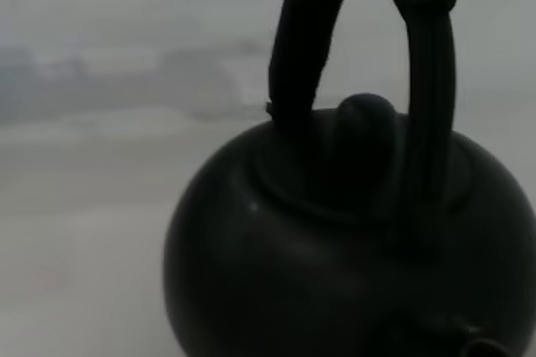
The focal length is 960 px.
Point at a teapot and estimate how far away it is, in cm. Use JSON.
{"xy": [353, 289], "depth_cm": 27.2}
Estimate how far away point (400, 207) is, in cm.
27.1
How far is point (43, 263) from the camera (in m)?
0.40
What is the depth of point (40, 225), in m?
0.42
